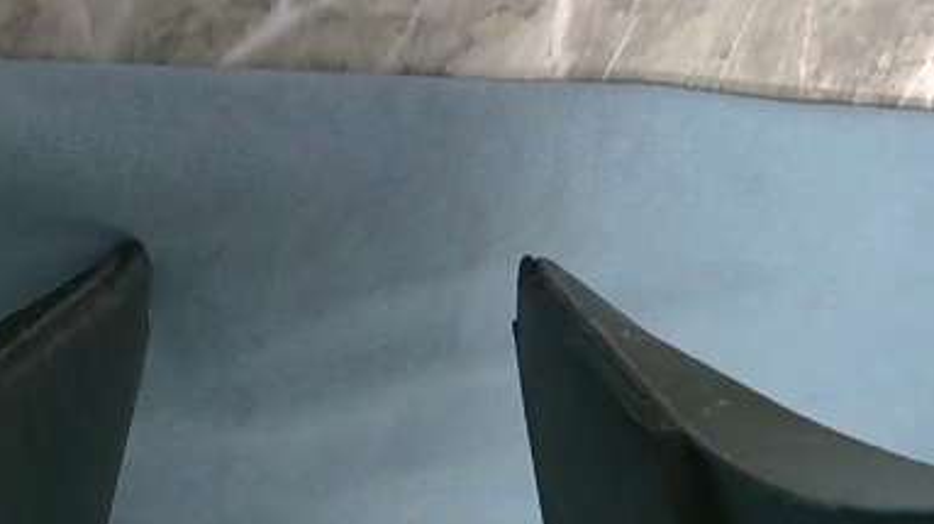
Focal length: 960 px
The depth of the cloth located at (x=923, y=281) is 246 mm.
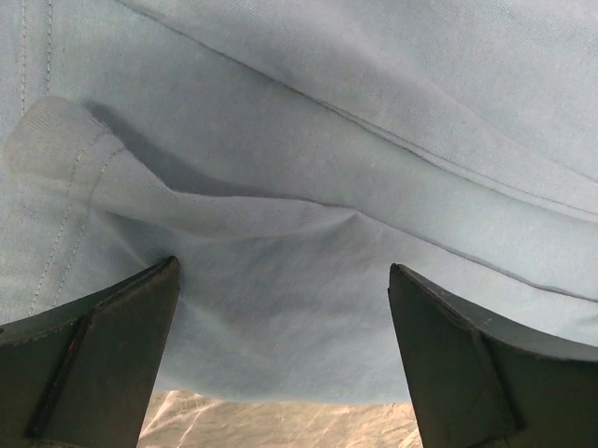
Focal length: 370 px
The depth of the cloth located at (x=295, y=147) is 152 mm.
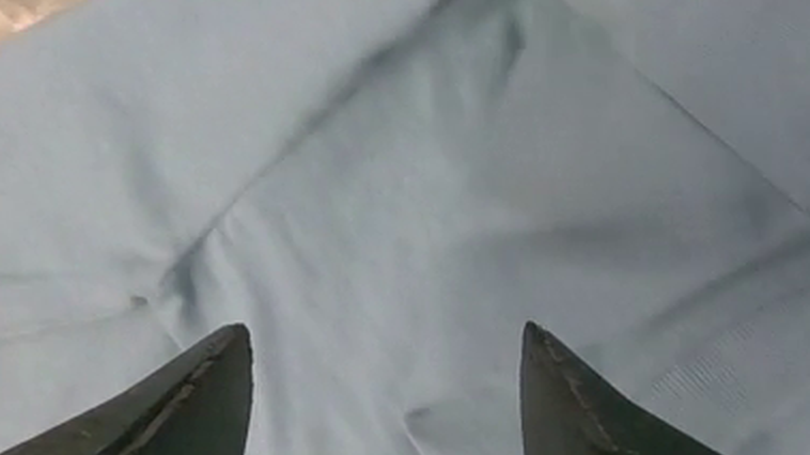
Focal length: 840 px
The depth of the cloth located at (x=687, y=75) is 181 mm.
